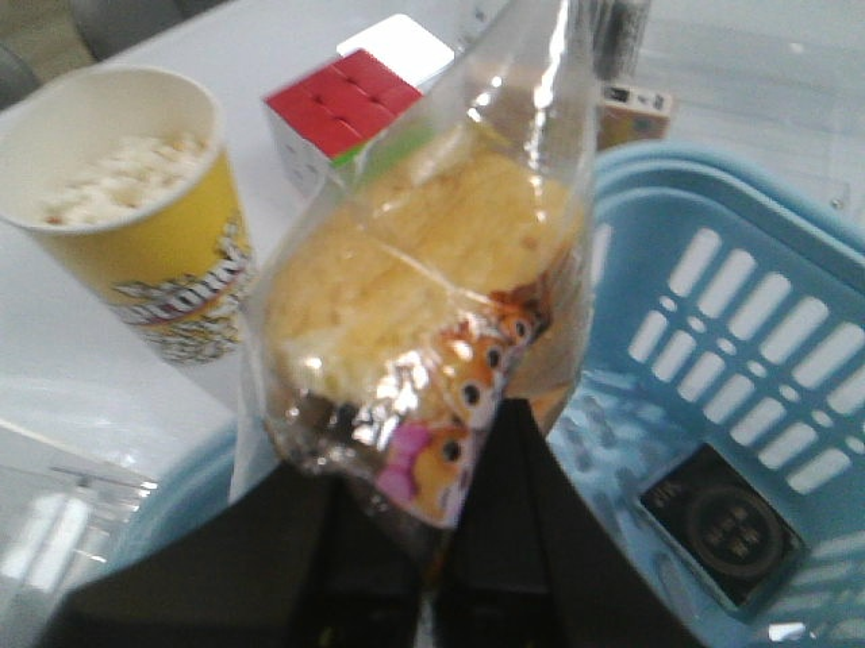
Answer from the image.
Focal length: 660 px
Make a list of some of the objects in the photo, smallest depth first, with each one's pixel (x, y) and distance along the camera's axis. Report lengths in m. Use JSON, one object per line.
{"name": "blue plastic basket", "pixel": [729, 317], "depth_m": 0.343}
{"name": "yellow popcorn cup", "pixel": [177, 269], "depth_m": 0.358}
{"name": "clear plastic container", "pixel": [64, 513], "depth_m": 0.412}
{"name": "red rubik's cube", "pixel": [319, 120], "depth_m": 0.460}
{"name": "small brown box", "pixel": [630, 114], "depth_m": 0.474}

